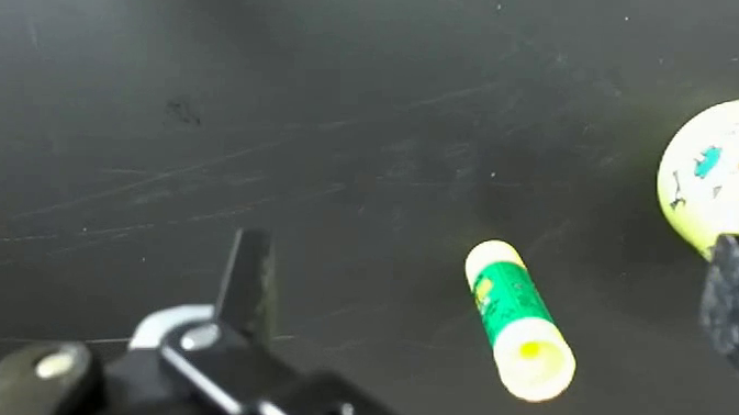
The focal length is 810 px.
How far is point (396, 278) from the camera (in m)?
0.448
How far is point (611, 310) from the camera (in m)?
0.452
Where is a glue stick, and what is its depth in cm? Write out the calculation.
Location: (533, 356)
Edge pixels: (488, 335), (545, 306)
Size in the image = sqrt((545 - 488)**2 + (335 - 306)**2) = 64 px
True size ~ 2.8 cm
Distance = focal length * true size / size in the image = 810 * 2.8 / 64 = 35.4 cm
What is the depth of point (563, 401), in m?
0.468
